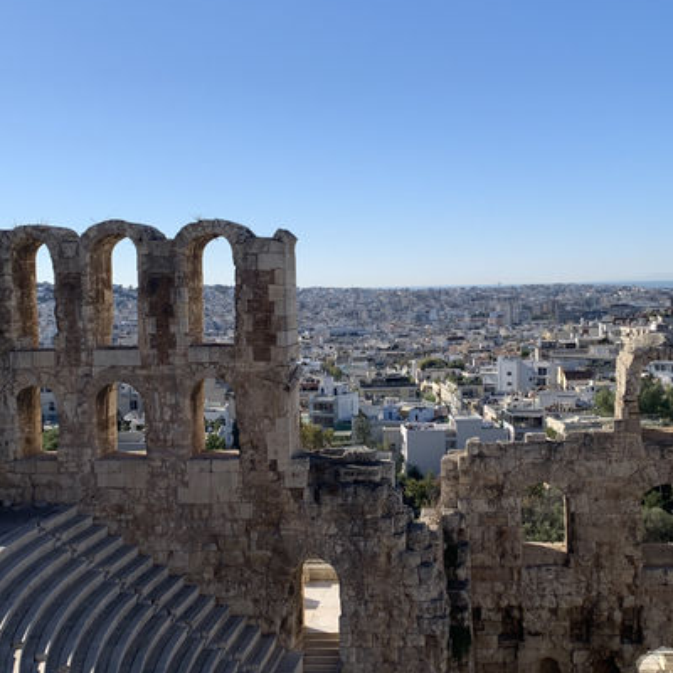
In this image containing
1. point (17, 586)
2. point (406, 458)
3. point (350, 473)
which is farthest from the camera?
point (406, 458)

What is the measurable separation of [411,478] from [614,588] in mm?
33958

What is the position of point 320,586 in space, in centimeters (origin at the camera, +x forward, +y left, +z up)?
(2432, 41, -655)

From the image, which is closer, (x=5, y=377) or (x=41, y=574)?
(x=41, y=574)

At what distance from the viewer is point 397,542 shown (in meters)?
15.8

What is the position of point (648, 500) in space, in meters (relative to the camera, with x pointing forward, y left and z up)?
(38.88, -13.27, -6.99)

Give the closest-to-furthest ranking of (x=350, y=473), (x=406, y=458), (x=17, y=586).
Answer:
1. (x=17, y=586)
2. (x=350, y=473)
3. (x=406, y=458)

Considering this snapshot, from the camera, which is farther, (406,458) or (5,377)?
(406,458)

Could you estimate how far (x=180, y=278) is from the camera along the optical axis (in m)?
16.6

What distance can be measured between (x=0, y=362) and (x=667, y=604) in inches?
531

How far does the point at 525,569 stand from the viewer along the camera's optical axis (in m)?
17.9

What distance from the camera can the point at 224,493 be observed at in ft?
54.9

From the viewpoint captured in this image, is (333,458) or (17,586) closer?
(17,586)

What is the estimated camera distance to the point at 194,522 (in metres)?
16.8

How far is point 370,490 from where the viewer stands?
15843mm

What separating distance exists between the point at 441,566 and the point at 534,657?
11.2 feet

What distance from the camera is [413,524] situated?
16028mm

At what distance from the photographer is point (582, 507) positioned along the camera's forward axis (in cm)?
1762

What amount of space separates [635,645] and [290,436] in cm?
795

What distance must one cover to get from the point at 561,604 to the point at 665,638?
2.10 metres

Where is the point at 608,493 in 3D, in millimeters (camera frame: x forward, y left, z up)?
(17625, -5227, -3031)

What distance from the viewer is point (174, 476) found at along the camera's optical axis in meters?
16.9

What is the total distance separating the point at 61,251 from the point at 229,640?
24.6 ft
